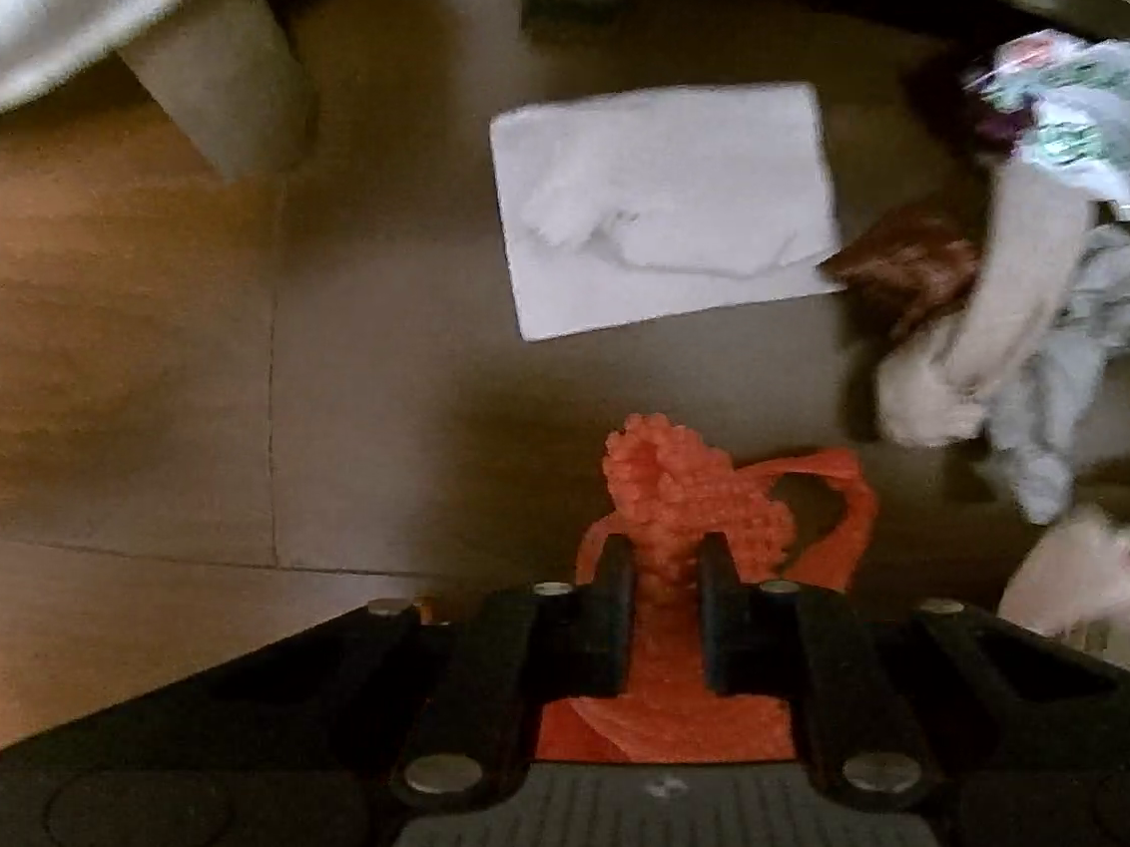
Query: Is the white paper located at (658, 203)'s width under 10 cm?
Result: yes
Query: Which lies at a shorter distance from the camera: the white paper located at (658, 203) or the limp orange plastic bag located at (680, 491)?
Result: It's the limp orange plastic bag.
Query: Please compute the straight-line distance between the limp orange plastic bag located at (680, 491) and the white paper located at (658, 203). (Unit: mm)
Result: The distance is about 153 mm.
